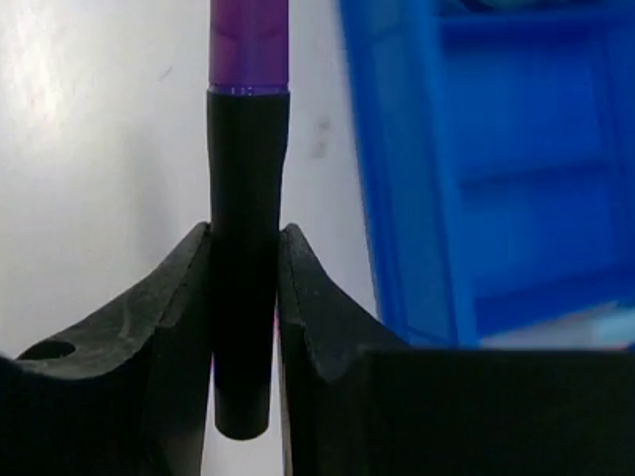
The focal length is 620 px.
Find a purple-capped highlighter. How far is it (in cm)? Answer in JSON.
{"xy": [248, 41], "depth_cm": 10.9}
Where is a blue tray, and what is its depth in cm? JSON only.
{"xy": [544, 151], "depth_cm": 40.4}
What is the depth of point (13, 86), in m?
0.305
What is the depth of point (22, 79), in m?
0.307
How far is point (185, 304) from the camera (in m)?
0.095
